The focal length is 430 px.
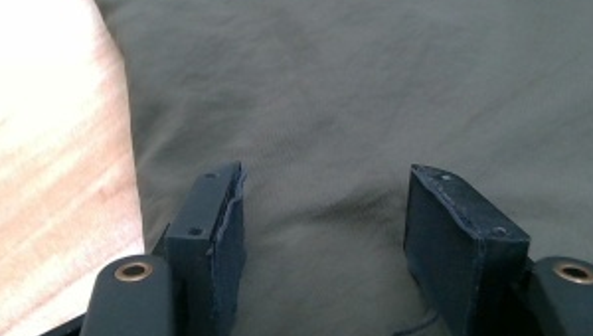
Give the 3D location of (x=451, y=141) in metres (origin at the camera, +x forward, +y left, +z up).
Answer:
(0.120, -0.043, 0.007)

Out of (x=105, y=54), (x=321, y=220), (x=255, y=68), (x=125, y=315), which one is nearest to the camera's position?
(x=125, y=315)

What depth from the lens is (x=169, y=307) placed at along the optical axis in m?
0.062

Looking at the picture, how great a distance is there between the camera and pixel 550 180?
116 mm

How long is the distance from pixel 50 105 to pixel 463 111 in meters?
0.124

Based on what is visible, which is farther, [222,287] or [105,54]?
[105,54]

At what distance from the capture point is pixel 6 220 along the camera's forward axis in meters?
0.112

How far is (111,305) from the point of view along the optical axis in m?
0.061

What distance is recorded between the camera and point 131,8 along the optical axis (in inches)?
5.17

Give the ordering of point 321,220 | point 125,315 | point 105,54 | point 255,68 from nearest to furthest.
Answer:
point 125,315 < point 321,220 < point 255,68 < point 105,54

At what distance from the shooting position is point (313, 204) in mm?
99

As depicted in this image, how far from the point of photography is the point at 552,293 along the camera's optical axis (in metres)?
0.063

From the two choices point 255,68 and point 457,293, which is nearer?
point 457,293

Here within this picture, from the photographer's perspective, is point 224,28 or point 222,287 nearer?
point 222,287

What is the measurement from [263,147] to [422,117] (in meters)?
0.047

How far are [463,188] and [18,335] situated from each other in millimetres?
106

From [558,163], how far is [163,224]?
4.16 inches

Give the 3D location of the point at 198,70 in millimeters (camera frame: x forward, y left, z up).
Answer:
(116, 27, 26)

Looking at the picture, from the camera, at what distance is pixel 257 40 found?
0.127m

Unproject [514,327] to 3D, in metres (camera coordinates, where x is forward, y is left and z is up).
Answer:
(0.069, -0.035, -0.026)

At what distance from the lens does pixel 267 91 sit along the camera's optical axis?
4.57 inches

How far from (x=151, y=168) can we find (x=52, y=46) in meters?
0.075

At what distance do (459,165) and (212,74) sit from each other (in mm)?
71
